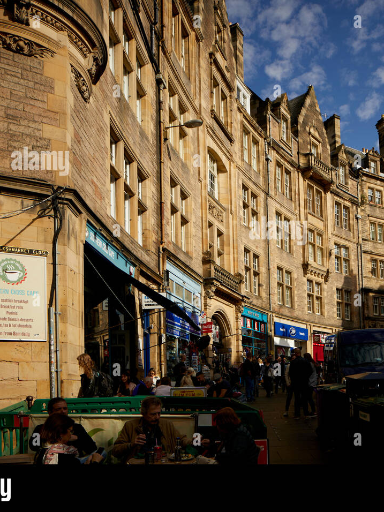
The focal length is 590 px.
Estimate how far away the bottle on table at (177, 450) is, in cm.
595.7
